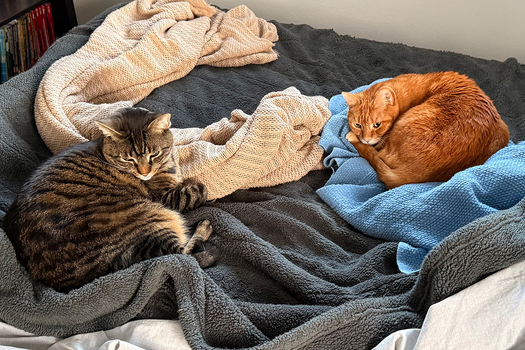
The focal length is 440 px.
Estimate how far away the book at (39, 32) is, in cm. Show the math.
Edges: (35, 8), (43, 53)
Physical size ≈ 27.7 cm
Apparent size = sqrt((43 - 35)^2 + (53 - 8)^2) = 46 px
Distance from the camera = focal length * physical size / apparent size = 440 * 27.7 / 46 = 265.0 cm
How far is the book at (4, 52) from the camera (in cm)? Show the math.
Edges: (3, 27), (5, 82)
Physical size ≈ 31.1 cm
Apparent size = sqrt((5 - 3)^2 + (82 - 27)^2) = 55 px
Distance from the camera = focal length * physical size / apparent size = 440 * 31.1 / 55 = 248.8 cm
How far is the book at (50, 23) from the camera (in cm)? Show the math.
Edges: (47, 4), (53, 42)
Physical size ≈ 24.1 cm
Apparent size = sqrt((53 - 47)^2 + (42 - 4)^2) = 38 px
Distance from the camera = focal length * physical size / apparent size = 440 * 24.1 / 38 = 279.1 cm
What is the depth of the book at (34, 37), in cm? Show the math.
Edges: (30, 11), (36, 62)
Physical size ≈ 30.6 cm
Apparent size = sqrt((36 - 30)^2 + (62 - 11)^2) = 51 px
Distance from the camera = focal length * physical size / apparent size = 440 * 30.6 / 51 = 264.0 cm
